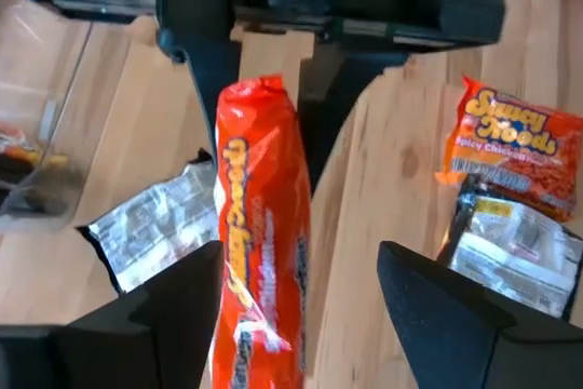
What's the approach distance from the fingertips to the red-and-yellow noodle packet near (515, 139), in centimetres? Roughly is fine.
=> 24 centimetres
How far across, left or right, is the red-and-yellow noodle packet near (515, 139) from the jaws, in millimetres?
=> 222 millimetres to the right
